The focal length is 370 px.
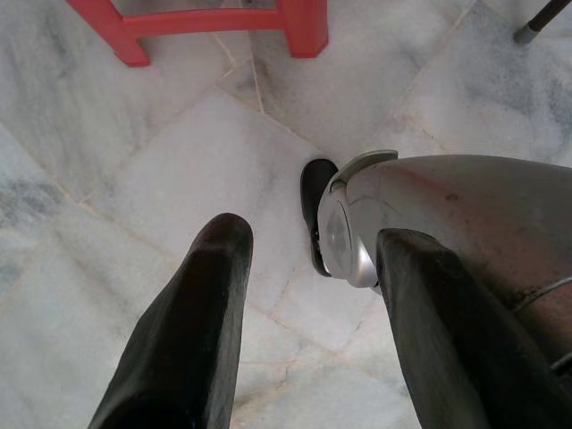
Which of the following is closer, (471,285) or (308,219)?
(471,285)

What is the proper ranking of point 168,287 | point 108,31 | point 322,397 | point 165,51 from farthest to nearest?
1. point 322,397
2. point 165,51
3. point 108,31
4. point 168,287

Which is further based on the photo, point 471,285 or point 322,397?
point 322,397

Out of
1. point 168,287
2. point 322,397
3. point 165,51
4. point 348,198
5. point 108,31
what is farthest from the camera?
point 322,397

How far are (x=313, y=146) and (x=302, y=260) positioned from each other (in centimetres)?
19.5

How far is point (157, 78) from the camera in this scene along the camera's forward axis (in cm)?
59.7

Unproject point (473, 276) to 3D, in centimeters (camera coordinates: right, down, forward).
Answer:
(3.6, 1.2, 7.2)

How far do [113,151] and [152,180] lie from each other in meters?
0.082

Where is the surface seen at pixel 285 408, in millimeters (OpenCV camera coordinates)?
(-8, 358, 669)

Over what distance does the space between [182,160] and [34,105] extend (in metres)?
0.263

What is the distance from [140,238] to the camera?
63.3 cm

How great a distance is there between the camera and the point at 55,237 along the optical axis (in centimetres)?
63.6

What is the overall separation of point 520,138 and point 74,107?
748 mm

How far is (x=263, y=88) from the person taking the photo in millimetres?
599

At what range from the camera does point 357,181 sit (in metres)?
0.248

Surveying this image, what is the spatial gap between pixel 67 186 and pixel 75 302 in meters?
0.208

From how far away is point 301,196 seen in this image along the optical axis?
2.022ft

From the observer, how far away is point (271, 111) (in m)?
0.604

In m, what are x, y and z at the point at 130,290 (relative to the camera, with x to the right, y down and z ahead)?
(-0.284, 0.137, 0.646)

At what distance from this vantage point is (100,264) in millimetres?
641

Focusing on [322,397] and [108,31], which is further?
[322,397]

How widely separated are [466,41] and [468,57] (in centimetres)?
2.6

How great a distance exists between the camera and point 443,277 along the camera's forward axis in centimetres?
7.0
